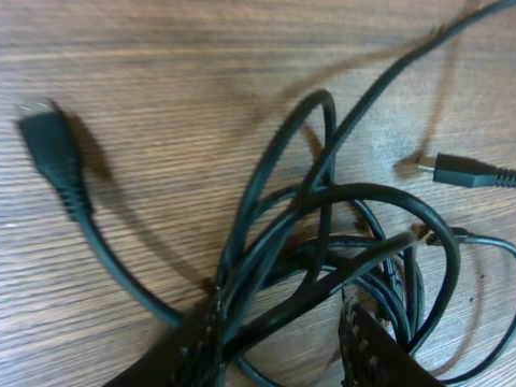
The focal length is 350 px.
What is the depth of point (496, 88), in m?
0.230
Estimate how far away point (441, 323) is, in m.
0.237
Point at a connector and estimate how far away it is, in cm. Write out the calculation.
Pixel: (43, 124)
Opposite edges: (32, 101), (83, 214)
Apparent span = √((83 - 32)² + (214 - 101)²) = 124 px
Actual span ≈ 4.5 cm
Distance from the camera = focal length · actual span / apparent span = 350 · 4.5 / 124 = 12.7 cm
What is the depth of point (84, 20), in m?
0.126
